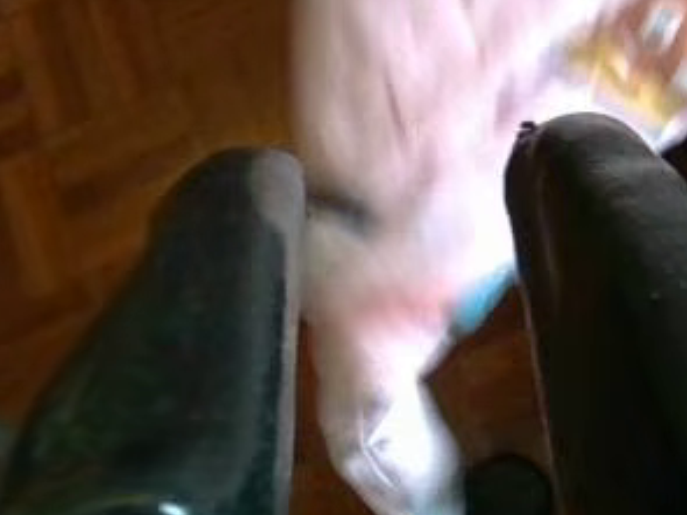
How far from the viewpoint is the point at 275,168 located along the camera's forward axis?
3.47 inches

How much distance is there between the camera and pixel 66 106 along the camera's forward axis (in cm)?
87.8

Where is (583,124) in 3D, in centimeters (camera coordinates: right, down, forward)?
(2.3, -1.3, 8.9)

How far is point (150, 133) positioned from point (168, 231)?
0.805 metres

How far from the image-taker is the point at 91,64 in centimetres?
87.4

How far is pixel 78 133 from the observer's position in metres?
0.874

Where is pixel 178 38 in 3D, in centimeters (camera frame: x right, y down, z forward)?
(-15.5, -20.4, 85.7)

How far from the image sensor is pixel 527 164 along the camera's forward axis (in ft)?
0.308

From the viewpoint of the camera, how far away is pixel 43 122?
0.882m

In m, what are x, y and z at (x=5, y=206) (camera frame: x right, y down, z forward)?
(-0.315, -0.050, 0.883)

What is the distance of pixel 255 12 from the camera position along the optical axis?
2.765 feet

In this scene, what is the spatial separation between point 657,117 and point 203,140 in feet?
1.920

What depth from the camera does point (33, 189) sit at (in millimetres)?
879

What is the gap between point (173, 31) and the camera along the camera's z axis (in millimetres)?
859
